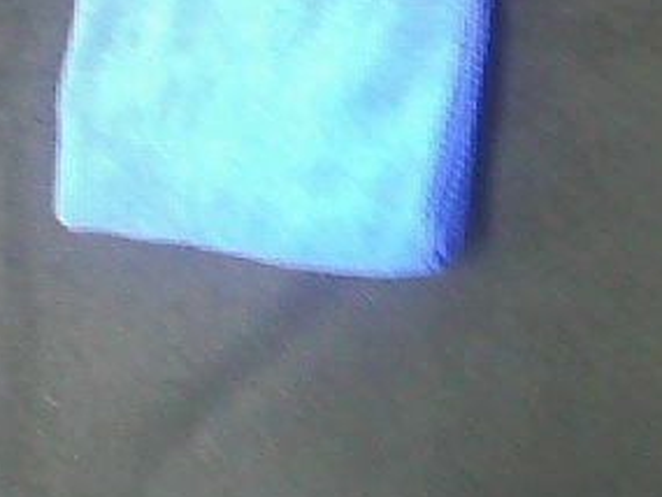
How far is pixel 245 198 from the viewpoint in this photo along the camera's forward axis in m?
0.43

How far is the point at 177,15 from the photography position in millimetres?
451

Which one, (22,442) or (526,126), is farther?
(22,442)

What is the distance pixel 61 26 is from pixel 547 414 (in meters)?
0.26

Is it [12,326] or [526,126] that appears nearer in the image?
[526,126]

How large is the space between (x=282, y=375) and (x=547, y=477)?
0.11 metres

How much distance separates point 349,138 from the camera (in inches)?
16.23

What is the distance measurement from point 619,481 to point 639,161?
0.11 metres

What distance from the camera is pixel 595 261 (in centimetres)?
38.6

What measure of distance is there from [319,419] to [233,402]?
38 mm

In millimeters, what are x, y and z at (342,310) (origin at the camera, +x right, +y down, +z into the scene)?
(4, 23, 431)

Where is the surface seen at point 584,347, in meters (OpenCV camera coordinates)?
(0.085, 0.033, 0.385)

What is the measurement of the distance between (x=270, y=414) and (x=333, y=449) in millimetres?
30

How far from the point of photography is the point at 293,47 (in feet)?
1.40

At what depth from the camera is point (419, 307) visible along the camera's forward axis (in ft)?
1.36

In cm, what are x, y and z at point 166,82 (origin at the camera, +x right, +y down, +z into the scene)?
(-6.2, -6.3, 45.3)

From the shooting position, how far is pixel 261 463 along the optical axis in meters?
0.44

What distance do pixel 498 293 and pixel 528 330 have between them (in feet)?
0.06

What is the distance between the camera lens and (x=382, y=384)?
0.42 meters

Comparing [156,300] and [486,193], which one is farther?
[156,300]

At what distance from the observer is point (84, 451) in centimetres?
48.4
